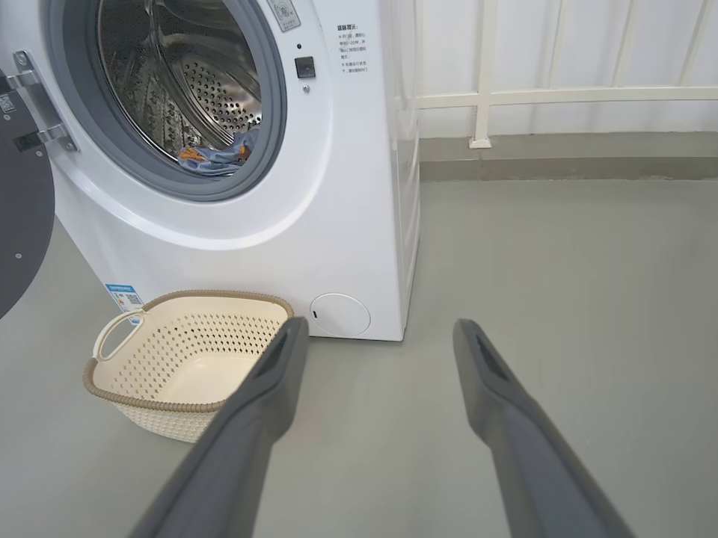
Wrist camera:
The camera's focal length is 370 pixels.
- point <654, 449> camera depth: 0.45 m
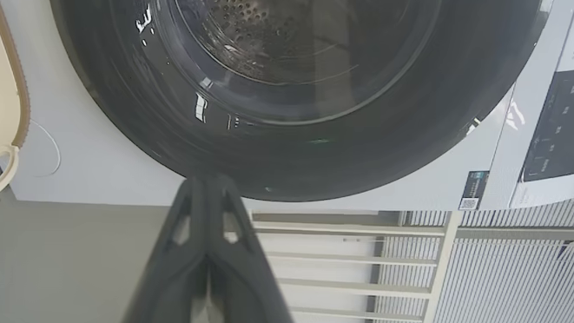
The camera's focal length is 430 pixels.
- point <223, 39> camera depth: 0.46 m
